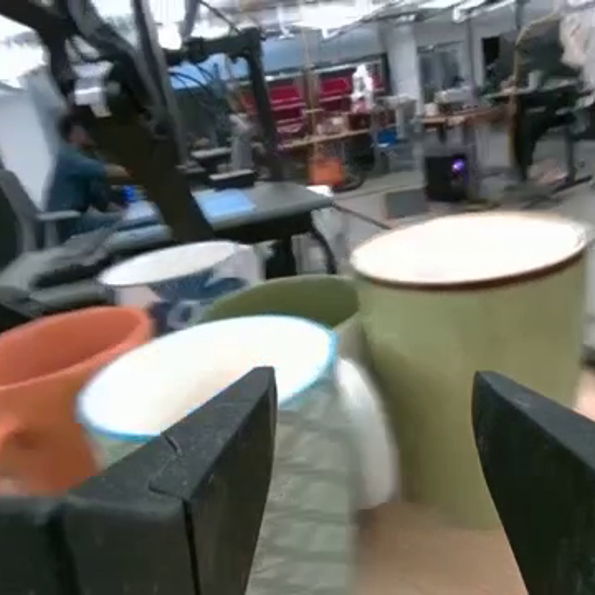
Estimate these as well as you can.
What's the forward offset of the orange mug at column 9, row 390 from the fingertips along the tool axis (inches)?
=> 3.3
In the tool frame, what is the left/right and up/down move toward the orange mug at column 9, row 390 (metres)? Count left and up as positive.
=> 0.131, -0.048
